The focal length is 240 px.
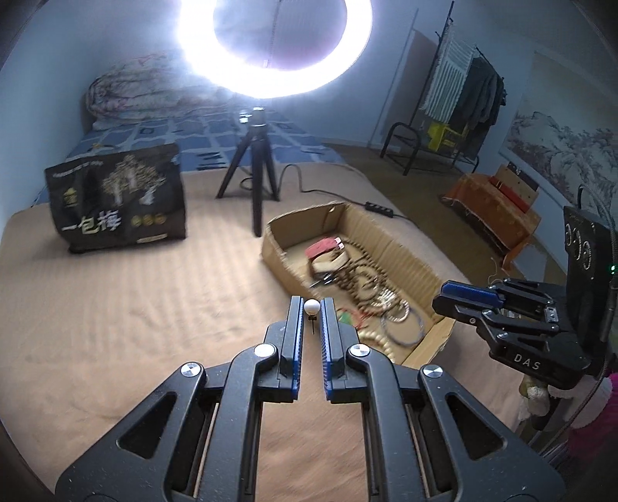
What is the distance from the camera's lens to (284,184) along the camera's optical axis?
1.734 feet

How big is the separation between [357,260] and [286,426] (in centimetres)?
27.2

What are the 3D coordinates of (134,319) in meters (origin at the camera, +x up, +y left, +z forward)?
(-0.092, 0.213, 0.220)

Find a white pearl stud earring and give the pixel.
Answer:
(311, 306)

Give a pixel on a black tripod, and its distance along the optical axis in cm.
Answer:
(255, 181), 36.0 cm

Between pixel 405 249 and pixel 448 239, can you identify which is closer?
pixel 405 249

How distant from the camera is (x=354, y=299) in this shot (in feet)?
1.050

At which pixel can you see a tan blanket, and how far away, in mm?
(116,309), 218 mm

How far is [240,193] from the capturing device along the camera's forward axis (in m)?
0.465

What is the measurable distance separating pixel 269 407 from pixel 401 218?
1.609ft

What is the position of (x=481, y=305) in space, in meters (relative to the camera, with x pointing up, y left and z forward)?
(-0.047, -0.131, 0.143)

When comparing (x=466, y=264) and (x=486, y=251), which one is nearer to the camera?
(x=466, y=264)

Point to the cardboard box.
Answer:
(405, 251)

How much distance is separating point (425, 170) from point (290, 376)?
7.960ft

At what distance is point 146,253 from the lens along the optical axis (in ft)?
0.972

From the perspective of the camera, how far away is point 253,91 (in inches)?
10.88

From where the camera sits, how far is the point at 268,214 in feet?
1.433

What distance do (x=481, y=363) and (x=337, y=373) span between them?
37.8 cm

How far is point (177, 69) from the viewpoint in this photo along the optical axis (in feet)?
2.189

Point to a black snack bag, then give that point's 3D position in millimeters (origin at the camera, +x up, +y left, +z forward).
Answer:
(119, 204), at (56, 270, 255)

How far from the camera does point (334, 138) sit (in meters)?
1.913

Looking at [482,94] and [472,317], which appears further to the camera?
[482,94]
